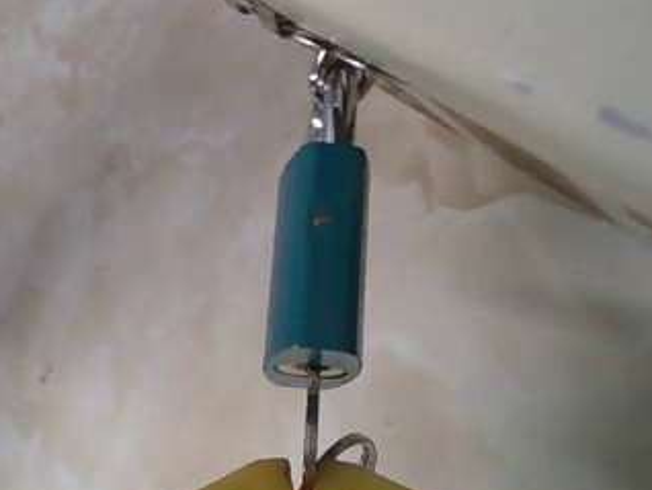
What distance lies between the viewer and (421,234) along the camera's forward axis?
153 millimetres

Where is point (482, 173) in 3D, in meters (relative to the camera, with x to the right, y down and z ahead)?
(0.028, -0.013, 0.148)

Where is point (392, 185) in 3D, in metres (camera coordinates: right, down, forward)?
(0.013, -0.012, 0.163)

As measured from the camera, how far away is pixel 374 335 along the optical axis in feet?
0.501

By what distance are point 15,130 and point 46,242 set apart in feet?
0.275

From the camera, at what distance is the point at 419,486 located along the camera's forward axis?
13.4cm

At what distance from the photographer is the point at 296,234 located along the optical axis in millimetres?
91

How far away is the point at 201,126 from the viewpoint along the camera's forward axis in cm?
22.3

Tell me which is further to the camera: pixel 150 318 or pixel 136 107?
pixel 136 107

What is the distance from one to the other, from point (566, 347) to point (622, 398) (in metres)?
0.012

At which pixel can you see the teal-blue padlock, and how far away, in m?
(316, 265), 0.088 m

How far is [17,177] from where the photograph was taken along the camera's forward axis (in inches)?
12.05

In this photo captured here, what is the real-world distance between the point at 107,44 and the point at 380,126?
0.159m

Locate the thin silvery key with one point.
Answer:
(306, 435)

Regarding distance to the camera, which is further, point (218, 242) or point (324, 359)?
point (218, 242)

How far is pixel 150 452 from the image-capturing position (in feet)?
0.612

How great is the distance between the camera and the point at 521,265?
0.136 meters

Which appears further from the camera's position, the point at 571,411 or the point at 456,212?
the point at 456,212

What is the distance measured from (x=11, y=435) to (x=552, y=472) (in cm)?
17.2
